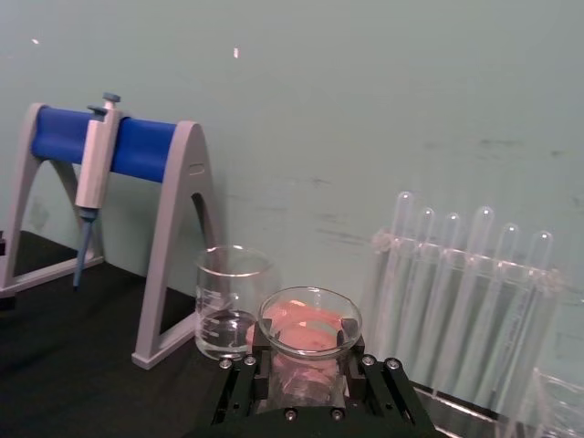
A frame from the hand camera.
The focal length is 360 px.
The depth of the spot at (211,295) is 16.0 inches.
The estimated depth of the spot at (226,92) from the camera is 18.3 inches.
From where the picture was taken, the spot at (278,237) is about 18.7 inches away.
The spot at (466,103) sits 13.4 inches from the camera.
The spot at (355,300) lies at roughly 17.4 inches from the camera.
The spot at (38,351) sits 16.1 inches from the camera.
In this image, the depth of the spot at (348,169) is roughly 16.1 inches.
